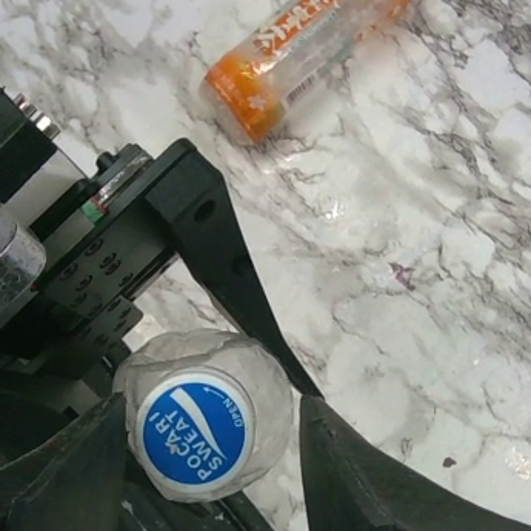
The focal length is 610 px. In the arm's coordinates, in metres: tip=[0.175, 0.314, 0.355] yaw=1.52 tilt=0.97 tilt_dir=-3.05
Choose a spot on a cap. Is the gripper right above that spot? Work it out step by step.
Cap: pixel (193, 431)
Spot straight below the gripper: (210, 411)
Gap right in the image ≈ -0.004 m
Gap up in the image ≈ -0.005 m
Image right, in the arm's axes = (cos(yaw), sin(yaw)) = (cos(1.52), sin(1.52)) = (0.051, 0.999)
Image up, in the arm's axes = (-sin(yaw), cos(yaw)) = (-0.999, 0.051)
Move = gap right × image right + gap up × image up = -0.004 × (0.051, 0.999) + (-0.005) × (-0.999, 0.051) = (0.005, -0.004) m
New position = tip + move = (0.175, 0.314) + (0.005, -0.004) = (0.180, 0.310) m
Distance to move = √(0.005² + (-0.004)²) = 0.006 m
Lined up (within 0.02 m)? 0.006 < 0.02, so yes
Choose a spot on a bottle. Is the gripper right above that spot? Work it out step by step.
Bottle: pixel (251, 88)
Spot straight below the gripper: (210, 411)
Gap right in the image ≈ -0.038 m (measured parallel to the ground, though from here the point appears right of the landing spot)
Gap up in the image ≈ 0.224 m
Image right, in the arm's axes = (cos(yaw), sin(yaw)) = (cos(1.52), sin(1.52)) = (0.051, 0.999)
Image up, in the arm's axes = (-sin(yaw), cos(yaw)) = (-0.999, 0.051)
Move = gap right × image right + gap up × image up = -0.038 × (0.051, 0.999) + 0.224 × (-0.999, 0.051) = (-0.226, -0.027) m
New position = tip + move = (0.175, 0.314) + (-0.226, -0.027) = (-0.051, 0.287) m
Distance to move = √((-0.226)² + (-0.027)²) = 0.228 m
Lined up (within 0.02 m)? 0.228 ≥ 0.02, so no
